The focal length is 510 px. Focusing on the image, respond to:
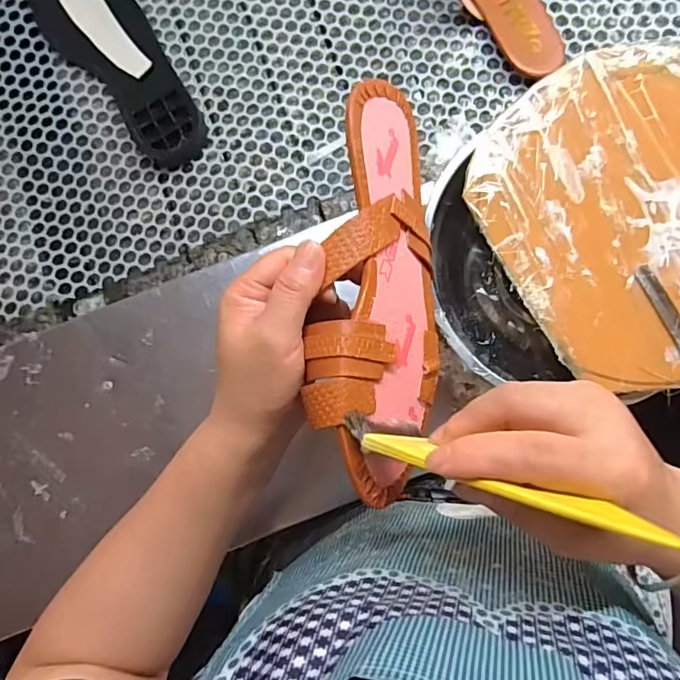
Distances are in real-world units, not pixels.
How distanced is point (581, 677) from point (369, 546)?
0.466ft

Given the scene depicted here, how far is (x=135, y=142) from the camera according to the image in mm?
511

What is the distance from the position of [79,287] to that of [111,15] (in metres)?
0.28

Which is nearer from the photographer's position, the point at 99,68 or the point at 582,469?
the point at 582,469

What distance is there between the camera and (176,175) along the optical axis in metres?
0.50

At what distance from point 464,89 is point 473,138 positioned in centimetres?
13.3

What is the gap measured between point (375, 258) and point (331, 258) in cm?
2.5

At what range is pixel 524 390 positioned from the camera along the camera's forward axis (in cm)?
22.1

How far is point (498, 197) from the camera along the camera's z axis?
0.36 meters

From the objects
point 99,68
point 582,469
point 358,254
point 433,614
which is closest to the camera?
point 582,469

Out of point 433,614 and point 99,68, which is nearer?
point 433,614

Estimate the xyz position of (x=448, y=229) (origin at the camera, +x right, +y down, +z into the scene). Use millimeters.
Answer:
(88, -88, 394)

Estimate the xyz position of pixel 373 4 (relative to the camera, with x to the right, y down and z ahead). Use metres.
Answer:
(0.036, -0.330, 0.496)

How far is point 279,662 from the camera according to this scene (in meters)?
0.21

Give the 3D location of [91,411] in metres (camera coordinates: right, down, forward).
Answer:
(-0.215, 0.063, 0.478)

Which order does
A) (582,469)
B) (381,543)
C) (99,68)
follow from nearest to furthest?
(582,469) → (381,543) → (99,68)

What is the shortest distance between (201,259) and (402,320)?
10.67 inches

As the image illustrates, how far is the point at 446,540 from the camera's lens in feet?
1.05

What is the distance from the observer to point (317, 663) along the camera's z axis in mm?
210

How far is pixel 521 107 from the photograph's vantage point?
36.3 centimetres

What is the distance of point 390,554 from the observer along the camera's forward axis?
0.994ft

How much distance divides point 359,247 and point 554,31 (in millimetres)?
355

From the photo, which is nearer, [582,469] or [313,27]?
[582,469]
